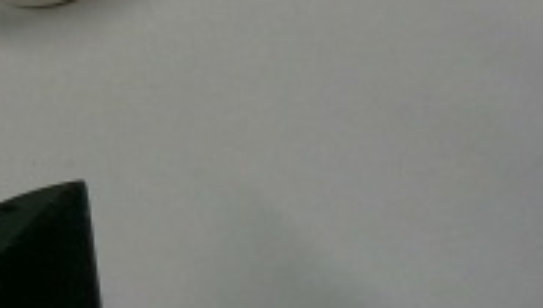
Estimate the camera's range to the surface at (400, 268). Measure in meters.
0.116 meters
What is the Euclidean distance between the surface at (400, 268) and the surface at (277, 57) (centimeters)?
6.4 centimeters
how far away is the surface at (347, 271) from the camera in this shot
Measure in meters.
0.119 meters
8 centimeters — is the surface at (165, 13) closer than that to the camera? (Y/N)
N
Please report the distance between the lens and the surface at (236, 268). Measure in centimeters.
12.4 centimeters
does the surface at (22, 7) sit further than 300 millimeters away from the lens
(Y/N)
N
